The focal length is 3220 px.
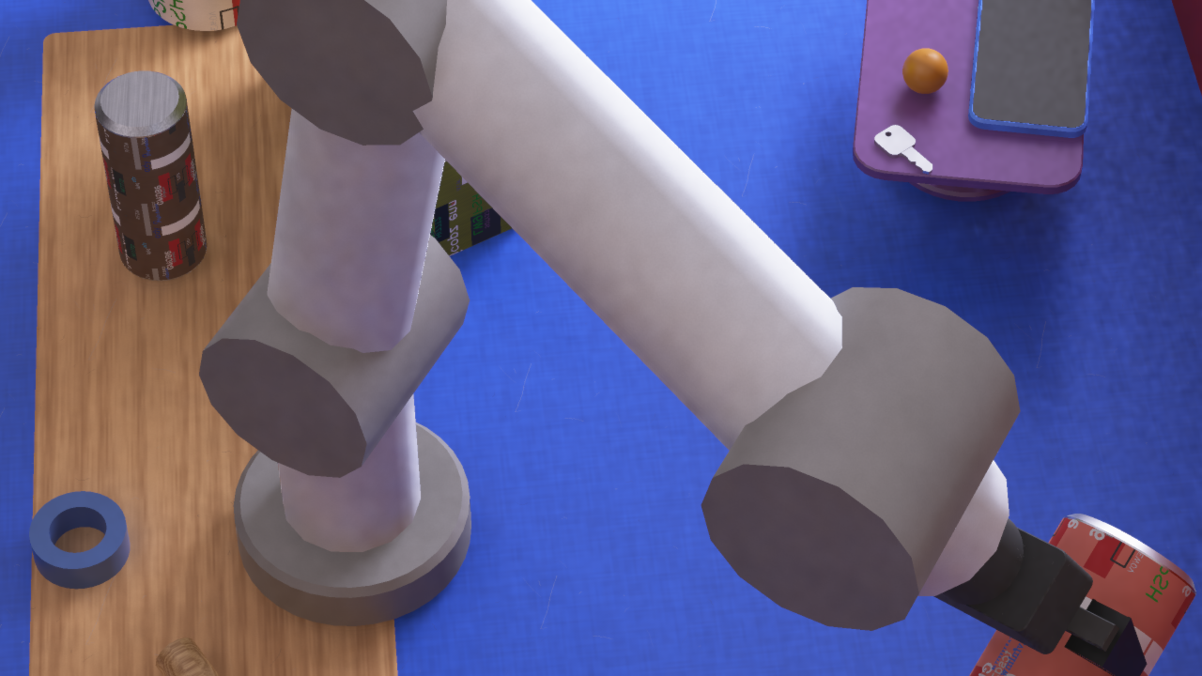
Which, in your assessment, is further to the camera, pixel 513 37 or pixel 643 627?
pixel 643 627

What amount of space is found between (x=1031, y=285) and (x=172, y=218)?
1.692ft

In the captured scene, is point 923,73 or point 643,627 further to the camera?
point 923,73

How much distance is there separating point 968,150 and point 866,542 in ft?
2.00

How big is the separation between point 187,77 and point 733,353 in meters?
0.78

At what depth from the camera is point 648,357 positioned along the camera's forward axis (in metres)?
1.39

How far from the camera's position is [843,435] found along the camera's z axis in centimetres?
132.4

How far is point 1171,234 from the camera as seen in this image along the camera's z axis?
1.97m

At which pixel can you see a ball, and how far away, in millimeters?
(925, 70), 1901 millimeters

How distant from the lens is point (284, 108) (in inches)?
80.05

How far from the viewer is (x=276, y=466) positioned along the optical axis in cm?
180.6

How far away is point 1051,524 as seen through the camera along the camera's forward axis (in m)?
1.82

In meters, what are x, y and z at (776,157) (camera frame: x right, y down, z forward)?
(0.109, -0.113, 2.007)

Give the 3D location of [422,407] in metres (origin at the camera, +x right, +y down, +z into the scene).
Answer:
(-0.105, 0.041, 1.878)

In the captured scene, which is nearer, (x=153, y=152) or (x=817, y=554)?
(x=817, y=554)

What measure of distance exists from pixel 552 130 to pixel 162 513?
52.8cm

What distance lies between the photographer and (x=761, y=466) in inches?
52.06

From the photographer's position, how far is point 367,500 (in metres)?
1.74
